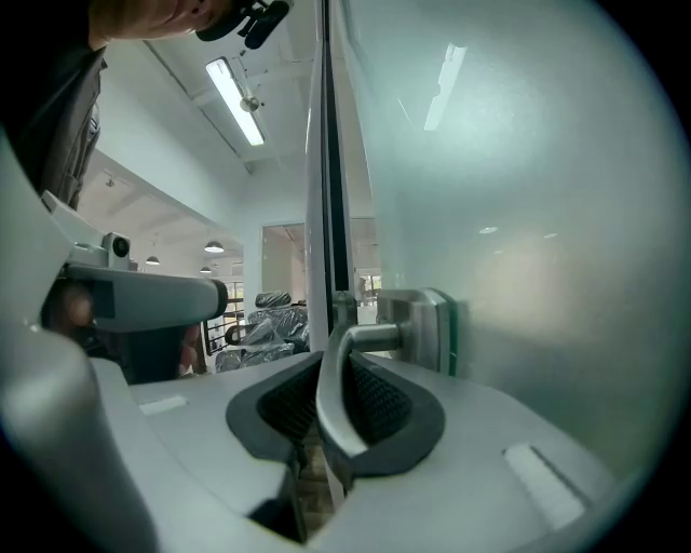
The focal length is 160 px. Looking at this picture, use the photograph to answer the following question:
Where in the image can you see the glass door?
[519,217]

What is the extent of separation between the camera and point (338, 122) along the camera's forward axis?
315 mm

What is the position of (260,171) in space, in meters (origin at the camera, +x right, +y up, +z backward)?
(-1.723, 2.179, -2.964)

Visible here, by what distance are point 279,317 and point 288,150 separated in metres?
2.974

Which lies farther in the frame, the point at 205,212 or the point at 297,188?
the point at 297,188

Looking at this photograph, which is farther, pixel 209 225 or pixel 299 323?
pixel 209 225

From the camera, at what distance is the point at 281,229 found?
3.083m

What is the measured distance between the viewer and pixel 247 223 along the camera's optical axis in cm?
297.6

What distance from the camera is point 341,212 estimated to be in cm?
29.0

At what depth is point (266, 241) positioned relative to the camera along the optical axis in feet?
9.753

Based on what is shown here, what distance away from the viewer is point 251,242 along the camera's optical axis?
2.946m

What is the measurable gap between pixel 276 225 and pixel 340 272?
9.989ft

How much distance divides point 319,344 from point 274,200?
3.360m

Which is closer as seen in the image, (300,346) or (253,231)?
(300,346)

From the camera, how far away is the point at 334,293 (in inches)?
10.73

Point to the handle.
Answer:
[337,378]

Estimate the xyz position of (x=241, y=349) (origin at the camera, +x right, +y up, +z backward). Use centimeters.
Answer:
(-77.1, -58.7, -108.2)

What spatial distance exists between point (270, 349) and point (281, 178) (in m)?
3.163

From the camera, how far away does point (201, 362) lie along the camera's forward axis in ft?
6.255
